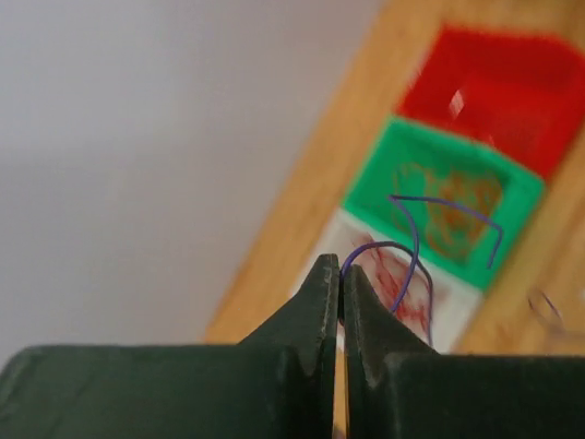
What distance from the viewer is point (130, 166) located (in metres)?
0.638

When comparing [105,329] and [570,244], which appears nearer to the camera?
[570,244]

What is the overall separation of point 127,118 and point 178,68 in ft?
0.300

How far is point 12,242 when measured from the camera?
600 millimetres

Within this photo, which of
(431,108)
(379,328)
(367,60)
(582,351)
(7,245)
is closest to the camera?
(379,328)

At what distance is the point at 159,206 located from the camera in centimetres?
67.8

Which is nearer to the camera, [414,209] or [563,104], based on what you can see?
[563,104]

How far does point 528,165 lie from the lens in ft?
1.406

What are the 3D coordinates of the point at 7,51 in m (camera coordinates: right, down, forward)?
(-0.302, -0.179, 0.530)

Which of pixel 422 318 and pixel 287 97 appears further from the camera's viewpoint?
pixel 287 97

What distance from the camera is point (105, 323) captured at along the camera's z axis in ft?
2.293

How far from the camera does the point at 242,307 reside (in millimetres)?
750

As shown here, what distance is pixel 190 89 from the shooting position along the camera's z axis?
2.101ft

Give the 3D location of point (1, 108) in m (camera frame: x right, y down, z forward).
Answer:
(-0.315, -0.121, 0.545)

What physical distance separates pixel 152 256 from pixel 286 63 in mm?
339

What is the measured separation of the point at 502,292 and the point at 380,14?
50.3 cm

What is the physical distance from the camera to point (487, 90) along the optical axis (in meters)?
0.544

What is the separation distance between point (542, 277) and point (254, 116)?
1.479ft

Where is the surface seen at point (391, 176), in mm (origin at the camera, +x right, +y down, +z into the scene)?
(119, -51, 554)

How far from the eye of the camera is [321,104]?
750 mm

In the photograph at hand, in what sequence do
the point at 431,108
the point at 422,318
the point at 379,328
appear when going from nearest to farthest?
1. the point at 379,328
2. the point at 422,318
3. the point at 431,108

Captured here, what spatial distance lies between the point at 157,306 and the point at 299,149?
1.060 feet

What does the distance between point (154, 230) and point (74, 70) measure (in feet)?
0.754
